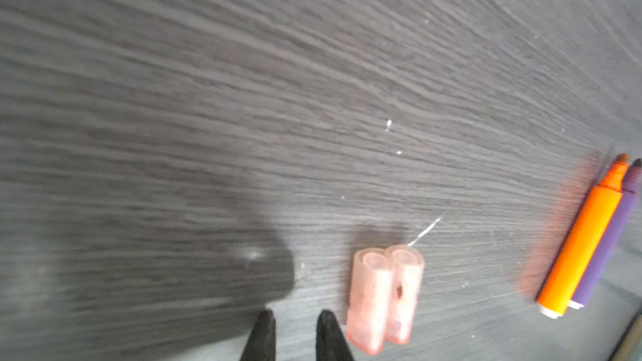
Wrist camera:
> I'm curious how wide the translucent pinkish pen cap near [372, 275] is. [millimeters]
The real width of the translucent pinkish pen cap near [372, 275] is roughly 14 mm.
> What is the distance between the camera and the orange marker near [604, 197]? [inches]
The distance between the lens and the orange marker near [604, 197] is 7.9 in.
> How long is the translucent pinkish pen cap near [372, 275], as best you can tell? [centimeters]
The longest measurement of the translucent pinkish pen cap near [372, 275] is around 3.9 cm.
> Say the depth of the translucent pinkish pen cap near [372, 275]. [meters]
The distance between the lens and the translucent pinkish pen cap near [372, 275] is 0.103 m.
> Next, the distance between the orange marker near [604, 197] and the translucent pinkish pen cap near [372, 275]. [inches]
As the crow flies, the orange marker near [604, 197] to the translucent pinkish pen cap near [372, 275] is 8.6 in.
